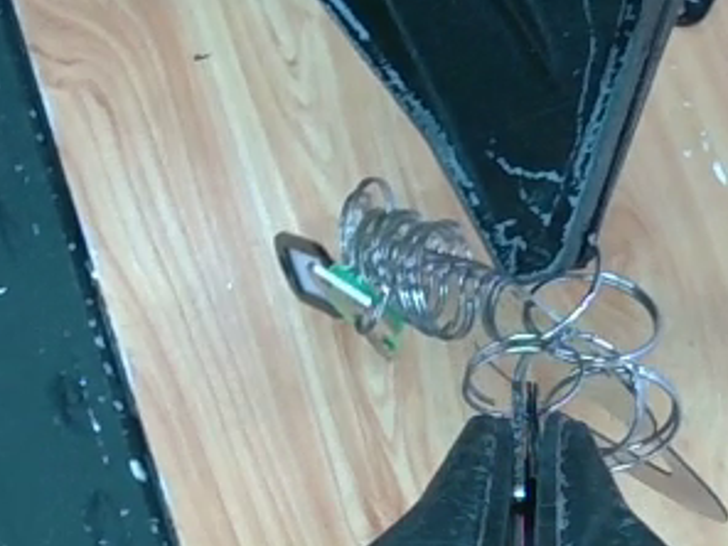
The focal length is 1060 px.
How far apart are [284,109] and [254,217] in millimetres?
38

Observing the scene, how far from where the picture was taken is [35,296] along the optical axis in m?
0.348

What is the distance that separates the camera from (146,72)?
0.365 metres

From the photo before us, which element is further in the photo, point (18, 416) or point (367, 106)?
point (367, 106)

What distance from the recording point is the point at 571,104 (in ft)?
0.500

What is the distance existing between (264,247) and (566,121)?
20.9 cm

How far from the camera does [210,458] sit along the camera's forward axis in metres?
0.341

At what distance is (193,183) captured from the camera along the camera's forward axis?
14.08 inches

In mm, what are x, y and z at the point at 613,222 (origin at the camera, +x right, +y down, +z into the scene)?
(87, -17, 358)

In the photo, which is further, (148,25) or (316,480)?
(148,25)

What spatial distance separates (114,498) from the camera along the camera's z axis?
337 millimetres

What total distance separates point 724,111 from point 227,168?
0.571 feet

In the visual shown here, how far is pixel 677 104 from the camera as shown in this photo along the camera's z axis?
0.366m

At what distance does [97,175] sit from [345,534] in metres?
0.141

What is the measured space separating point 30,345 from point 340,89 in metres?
0.129

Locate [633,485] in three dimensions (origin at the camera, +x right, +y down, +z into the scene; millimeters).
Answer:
(90, 71, 341)

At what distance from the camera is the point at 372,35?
0.156 meters

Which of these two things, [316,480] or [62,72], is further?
[62,72]

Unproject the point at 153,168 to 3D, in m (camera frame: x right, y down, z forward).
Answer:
(-0.066, -0.034, 0.359)

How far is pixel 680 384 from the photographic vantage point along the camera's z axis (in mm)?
347

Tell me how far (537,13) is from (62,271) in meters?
0.236
